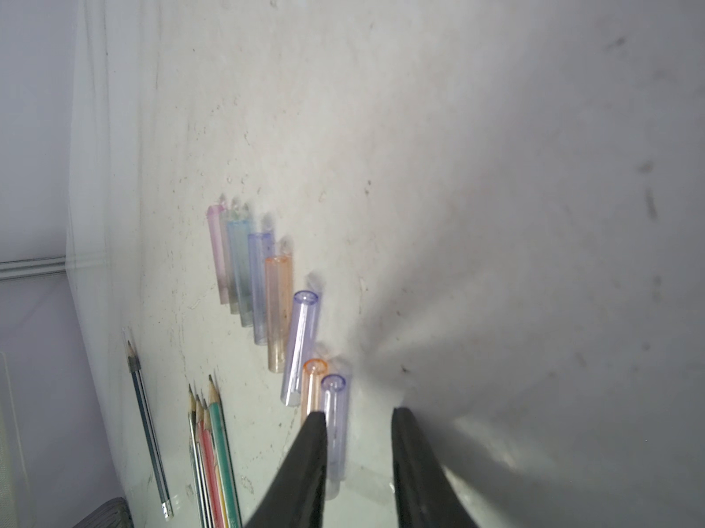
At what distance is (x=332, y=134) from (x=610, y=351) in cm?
9.1

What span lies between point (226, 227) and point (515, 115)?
0.127 metres

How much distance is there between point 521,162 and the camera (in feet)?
0.212

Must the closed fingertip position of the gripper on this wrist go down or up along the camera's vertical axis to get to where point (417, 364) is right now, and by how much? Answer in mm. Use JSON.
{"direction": "up", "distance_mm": 20}

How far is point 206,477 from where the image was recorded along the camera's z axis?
0.227m

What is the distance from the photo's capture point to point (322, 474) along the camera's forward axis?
0.089 meters

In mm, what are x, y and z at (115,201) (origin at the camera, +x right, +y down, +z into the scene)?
(-244, -61, 306)

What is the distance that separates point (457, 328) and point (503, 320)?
0.012 meters

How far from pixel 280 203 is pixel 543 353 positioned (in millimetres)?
102

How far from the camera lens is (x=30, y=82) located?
366 mm

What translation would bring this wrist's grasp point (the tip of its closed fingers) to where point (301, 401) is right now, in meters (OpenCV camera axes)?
(-0.023, 0.004, 0.026)

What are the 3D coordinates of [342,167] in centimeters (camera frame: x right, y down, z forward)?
(-0.3, -3.0, 9.8)

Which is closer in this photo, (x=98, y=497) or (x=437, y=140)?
(x=437, y=140)

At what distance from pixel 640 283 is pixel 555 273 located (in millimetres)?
13

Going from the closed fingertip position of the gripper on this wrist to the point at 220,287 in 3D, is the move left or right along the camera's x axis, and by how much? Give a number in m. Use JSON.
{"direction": "left", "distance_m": 0.073}

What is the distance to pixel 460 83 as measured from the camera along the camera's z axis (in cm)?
7.0

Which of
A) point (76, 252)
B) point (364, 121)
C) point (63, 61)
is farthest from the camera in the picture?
point (76, 252)

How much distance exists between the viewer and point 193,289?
200 millimetres

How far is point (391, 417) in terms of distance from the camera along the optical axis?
102 millimetres

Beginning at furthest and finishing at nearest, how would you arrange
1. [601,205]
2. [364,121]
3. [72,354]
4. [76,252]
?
[72,354]
[76,252]
[364,121]
[601,205]

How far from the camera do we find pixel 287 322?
128mm

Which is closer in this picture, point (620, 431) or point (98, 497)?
point (620, 431)

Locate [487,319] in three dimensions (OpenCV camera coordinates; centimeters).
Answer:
(3.4, 1.3, 7.5)

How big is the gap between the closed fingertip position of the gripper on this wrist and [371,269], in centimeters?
4.7

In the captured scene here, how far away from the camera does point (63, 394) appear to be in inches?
25.93

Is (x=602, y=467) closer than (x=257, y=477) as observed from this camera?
Yes

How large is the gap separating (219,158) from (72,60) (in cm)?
36.1
